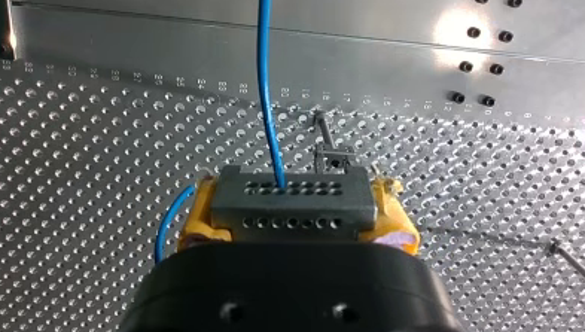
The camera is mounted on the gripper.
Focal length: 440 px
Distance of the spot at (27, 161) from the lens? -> 447 mm
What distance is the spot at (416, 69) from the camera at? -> 423 mm
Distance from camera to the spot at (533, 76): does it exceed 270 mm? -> yes
